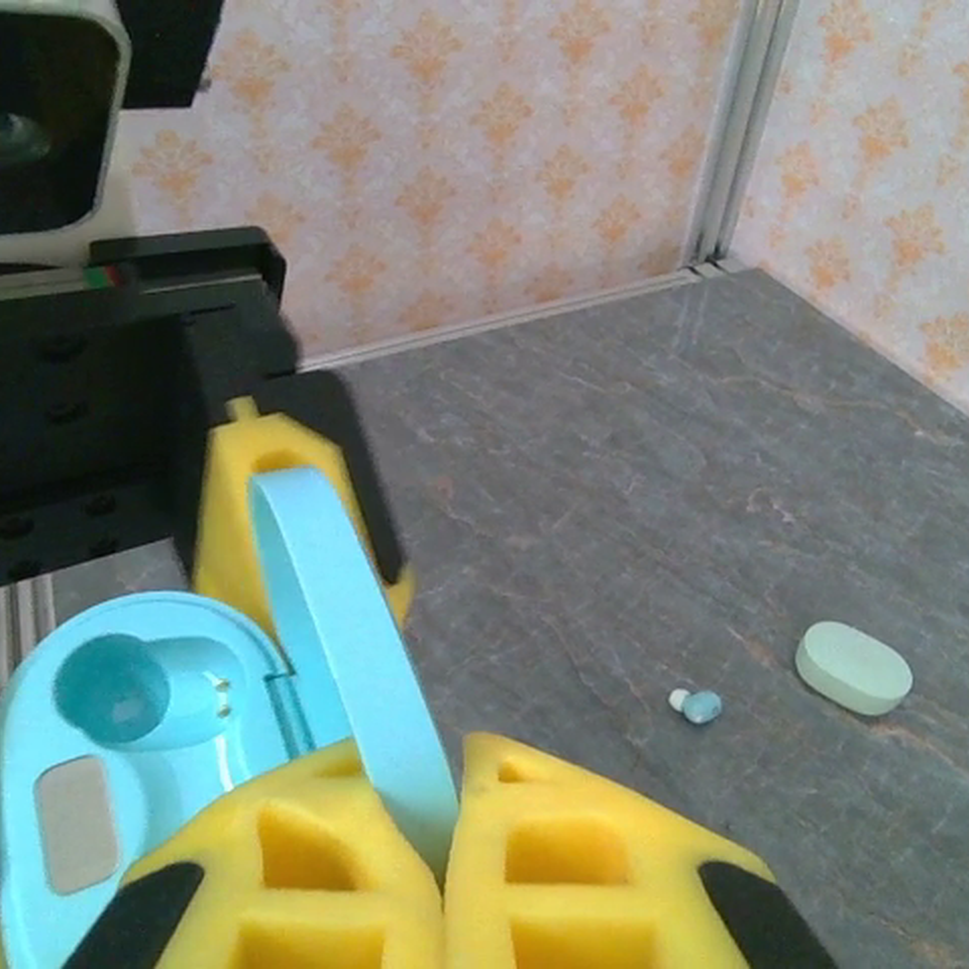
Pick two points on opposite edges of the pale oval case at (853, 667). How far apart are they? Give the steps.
Actual span ≈ 4.4 cm
Edge pixels: (836, 703), (869, 636)
Span in the image = sqrt((869 - 836)^2 + (703 - 636)^2) = 75 px
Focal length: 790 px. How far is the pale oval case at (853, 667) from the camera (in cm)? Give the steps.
Depth = focal length * actual span / span in the image = 790 * 4.4 / 75 = 46.3 cm
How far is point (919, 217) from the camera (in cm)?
65.4
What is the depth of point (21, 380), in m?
0.129
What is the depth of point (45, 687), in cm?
10.5
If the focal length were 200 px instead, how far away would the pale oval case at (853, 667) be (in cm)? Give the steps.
Depth = focal length * actual span / span in the image = 200 * 4.4 / 75 = 11.7 cm
